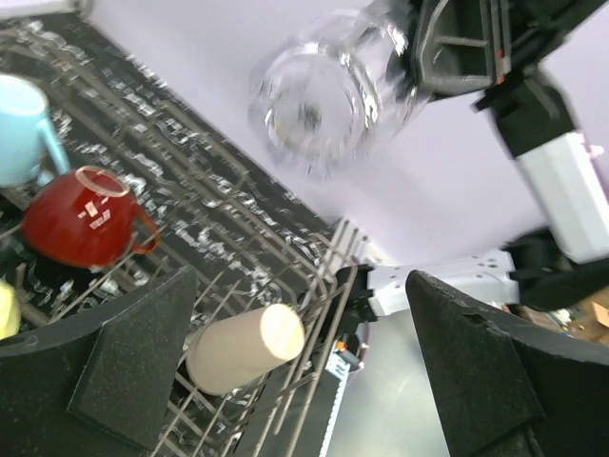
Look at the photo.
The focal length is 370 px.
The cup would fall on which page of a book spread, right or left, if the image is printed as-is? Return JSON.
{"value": "left"}
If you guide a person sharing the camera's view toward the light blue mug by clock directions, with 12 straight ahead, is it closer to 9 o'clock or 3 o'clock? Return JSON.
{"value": "9 o'clock"}
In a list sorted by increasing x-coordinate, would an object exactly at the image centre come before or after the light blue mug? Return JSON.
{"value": "after"}
